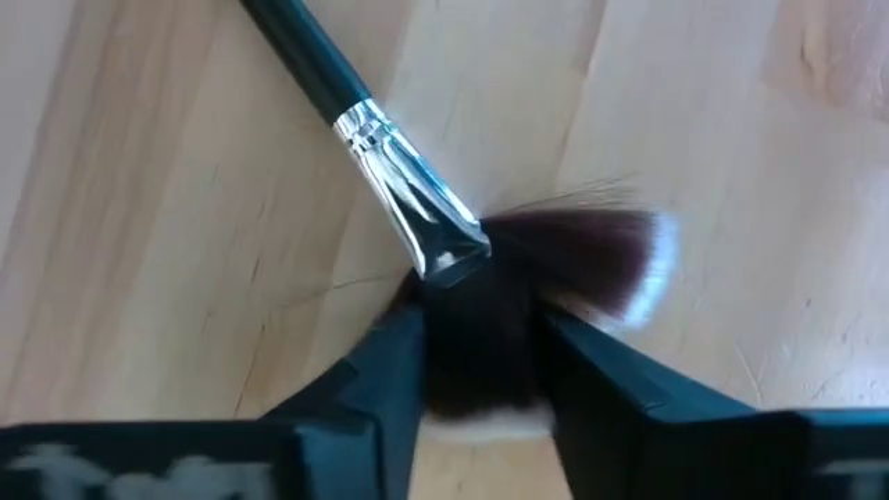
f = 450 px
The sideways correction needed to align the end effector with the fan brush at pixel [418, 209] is 15 mm left.
